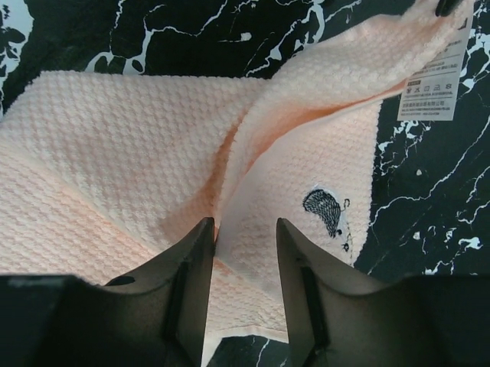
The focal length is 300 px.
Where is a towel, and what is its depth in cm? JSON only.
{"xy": [116, 162], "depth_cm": 14.6}
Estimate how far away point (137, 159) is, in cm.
15.0
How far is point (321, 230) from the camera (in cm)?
18.2
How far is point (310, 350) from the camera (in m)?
0.072
